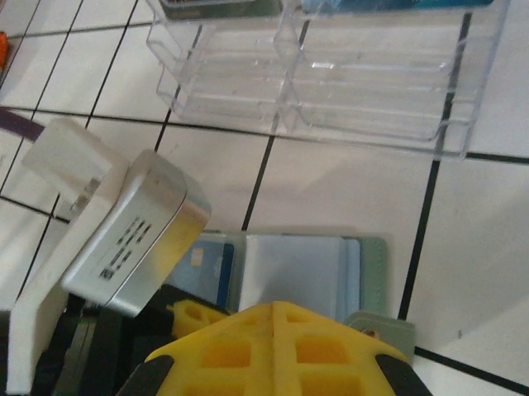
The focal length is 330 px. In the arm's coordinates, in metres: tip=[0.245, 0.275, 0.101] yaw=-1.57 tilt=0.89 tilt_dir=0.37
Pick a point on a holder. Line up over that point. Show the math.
Holder: pixel (306, 271)
Where the gripper would land: (337, 319)
Gap right in the picture ≈ -0.015 m
Gap up in the picture ≈ 0.024 m
Picture right, in the arm's axes = (cos(yaw), sin(yaw)) = (cos(-1.57), sin(-1.57)) = (0.001, -1.000)
Picture up, in the arm's axes = (-sin(yaw), cos(yaw)) = (1.000, 0.001)
Move = gap right × picture right + gap up × picture up = -0.015 × (0.001, -1.000) + 0.024 × (1.000, 0.001) = (0.024, 0.015) m
Goal = tip + move = (0.245, 0.275) + (0.024, 0.015) = (0.269, 0.290) m
Length of the move = √(0.024² + 0.015²) = 0.028 m
Already lined up (within 0.02 m)? 0.028 ≥ 0.02, so no
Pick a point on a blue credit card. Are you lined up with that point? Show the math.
Blue credit card: pixel (202, 269)
Where the gripper would land: (337, 319)
Gap right in the picture ≈ -0.082 m
Gap up in the picture ≈ 0.030 m
Picture right, in the arm's axes = (cos(yaw), sin(yaw)) = (cos(-1.57), sin(-1.57)) = (0.001, -1.000)
Picture up, in the arm's axes = (-sin(yaw), cos(yaw)) = (1.000, 0.001)
Move = gap right × picture right + gap up × picture up = -0.082 × (0.001, -1.000) + 0.030 × (1.000, 0.001) = (0.030, 0.082) m
Goal = tip + move = (0.245, 0.275) + (0.030, 0.082) = (0.275, 0.357) m
Length of the move = √(0.030² + 0.082²) = 0.087 m
Lined up (within 0.02 m)? 0.087 ≥ 0.02, so no
